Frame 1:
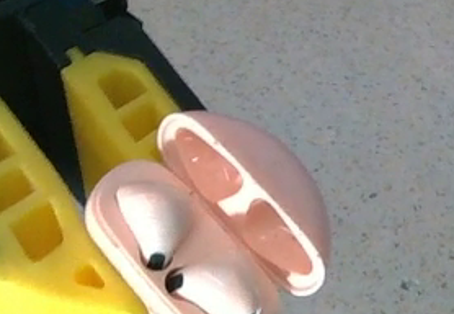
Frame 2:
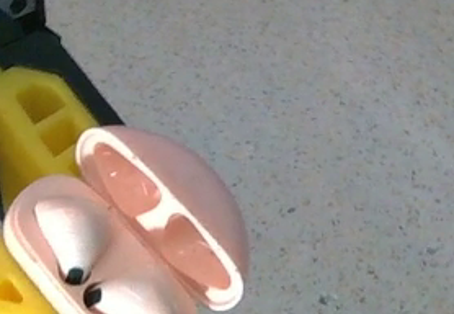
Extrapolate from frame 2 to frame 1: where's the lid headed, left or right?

Right

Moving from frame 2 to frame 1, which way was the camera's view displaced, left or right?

Left

